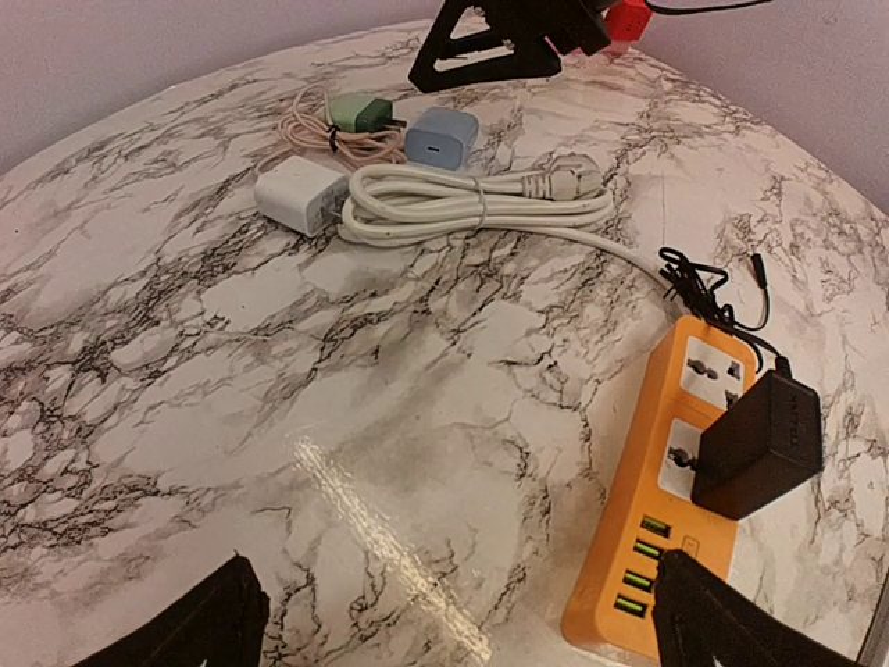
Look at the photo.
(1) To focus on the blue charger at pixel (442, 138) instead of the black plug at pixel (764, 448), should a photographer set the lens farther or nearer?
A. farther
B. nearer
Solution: A
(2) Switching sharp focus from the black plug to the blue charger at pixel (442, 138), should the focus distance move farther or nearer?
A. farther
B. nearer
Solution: A
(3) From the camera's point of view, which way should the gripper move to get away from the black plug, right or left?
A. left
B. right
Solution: A
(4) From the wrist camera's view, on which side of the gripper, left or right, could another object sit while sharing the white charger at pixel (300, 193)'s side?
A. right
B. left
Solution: B
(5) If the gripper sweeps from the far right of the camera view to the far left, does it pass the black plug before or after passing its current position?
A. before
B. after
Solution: A
